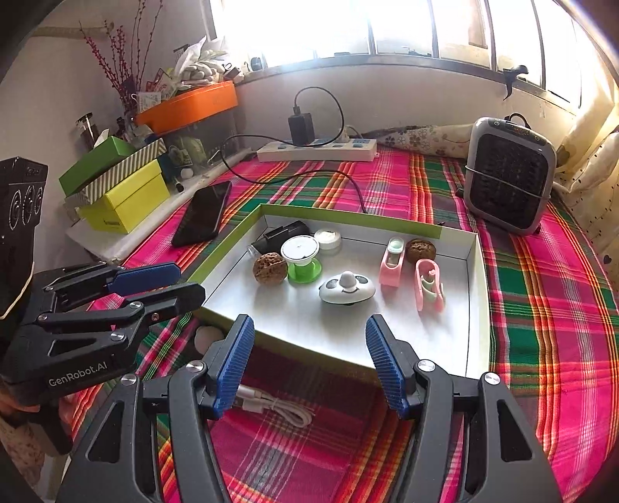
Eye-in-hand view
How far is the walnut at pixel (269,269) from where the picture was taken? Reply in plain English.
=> The depth is 20.9 cm.
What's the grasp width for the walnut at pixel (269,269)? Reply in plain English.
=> About 3.2 cm across.
